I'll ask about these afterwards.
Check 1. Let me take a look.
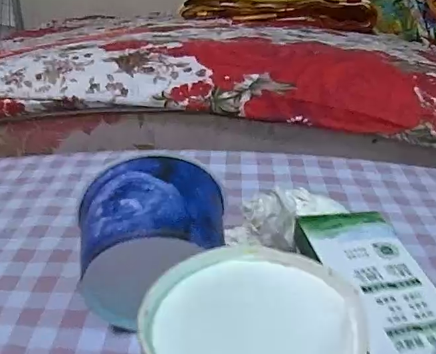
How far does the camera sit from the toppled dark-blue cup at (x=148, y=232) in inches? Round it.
about 6 in

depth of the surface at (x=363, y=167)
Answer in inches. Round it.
about 15 in

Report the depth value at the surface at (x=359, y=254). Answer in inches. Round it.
about 8 in

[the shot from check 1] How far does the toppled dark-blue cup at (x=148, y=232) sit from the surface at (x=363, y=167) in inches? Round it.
about 11 in

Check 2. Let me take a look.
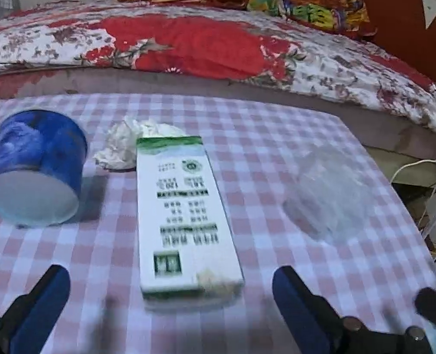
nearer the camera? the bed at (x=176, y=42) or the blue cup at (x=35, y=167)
the blue cup

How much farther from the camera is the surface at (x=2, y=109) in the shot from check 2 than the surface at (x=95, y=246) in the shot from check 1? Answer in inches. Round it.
5 in

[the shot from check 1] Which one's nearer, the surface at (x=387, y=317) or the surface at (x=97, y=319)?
the surface at (x=387, y=317)

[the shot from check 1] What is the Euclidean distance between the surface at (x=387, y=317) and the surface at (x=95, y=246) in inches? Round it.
about 5 in

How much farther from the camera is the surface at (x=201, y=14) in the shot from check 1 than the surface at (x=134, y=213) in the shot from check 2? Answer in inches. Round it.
33 in

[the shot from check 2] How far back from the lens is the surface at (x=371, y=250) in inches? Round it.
about 8 in

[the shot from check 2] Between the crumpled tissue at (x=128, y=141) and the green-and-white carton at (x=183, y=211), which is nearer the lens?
the green-and-white carton

